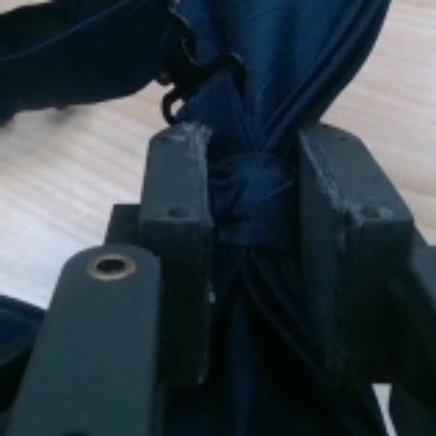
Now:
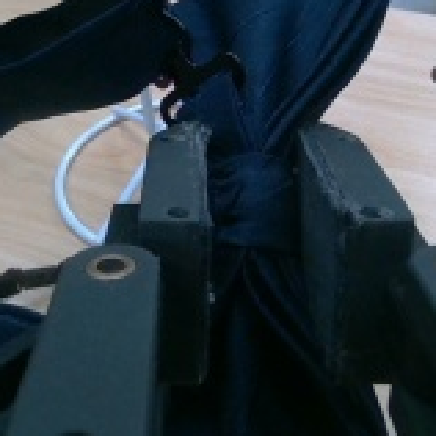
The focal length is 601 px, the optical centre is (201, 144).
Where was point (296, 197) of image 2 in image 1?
on the gripper
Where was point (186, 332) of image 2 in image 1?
on the gripper
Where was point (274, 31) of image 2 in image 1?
moved
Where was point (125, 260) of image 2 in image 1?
on the gripper
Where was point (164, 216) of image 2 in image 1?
on the gripper
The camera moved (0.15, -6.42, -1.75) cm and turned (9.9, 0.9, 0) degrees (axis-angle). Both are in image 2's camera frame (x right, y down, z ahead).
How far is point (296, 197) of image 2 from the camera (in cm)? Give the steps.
Same point in image 1: it moves with the camera, so can't triangulate
Depth ≈ 9.8 cm
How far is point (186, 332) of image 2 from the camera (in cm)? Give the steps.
Same point in image 1: it moves with the camera, so can't triangulate
Depth ≈ 7.9 cm
